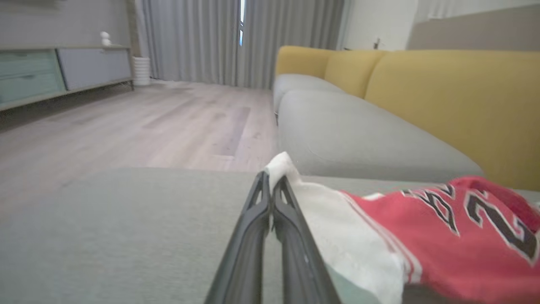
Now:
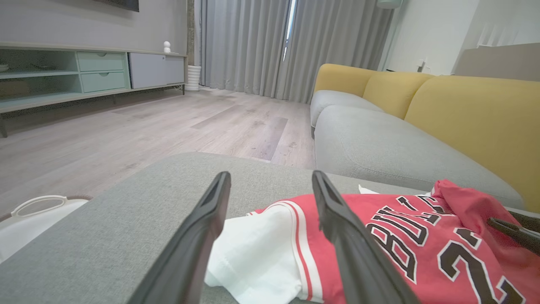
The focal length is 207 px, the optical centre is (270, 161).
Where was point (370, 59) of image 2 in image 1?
[328, 38]
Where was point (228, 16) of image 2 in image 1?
out of view
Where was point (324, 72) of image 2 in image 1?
[283, 55]
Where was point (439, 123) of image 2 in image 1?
[398, 100]
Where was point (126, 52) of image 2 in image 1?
[54, 49]
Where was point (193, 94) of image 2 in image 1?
[144, 90]
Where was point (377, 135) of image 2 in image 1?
[337, 120]
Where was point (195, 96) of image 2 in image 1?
[146, 91]
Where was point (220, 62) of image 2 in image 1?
[172, 51]
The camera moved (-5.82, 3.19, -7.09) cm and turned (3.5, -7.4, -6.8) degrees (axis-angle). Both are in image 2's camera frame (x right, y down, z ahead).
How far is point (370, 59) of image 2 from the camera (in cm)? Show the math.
Same point in image 1: (328, 38)
Lens distortion: small
Without the rotation = (328, 38) rotated by (-3.5, 7.4, 6.8) degrees = (369, 58)
Disparity in x = 369 - 370 = -1 px, too small to triangulate
Depth ≈ 319.7 cm
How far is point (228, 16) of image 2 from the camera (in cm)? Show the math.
Same point in image 1: out of view, so can't triangulate
Depth ≈ 325.3 cm
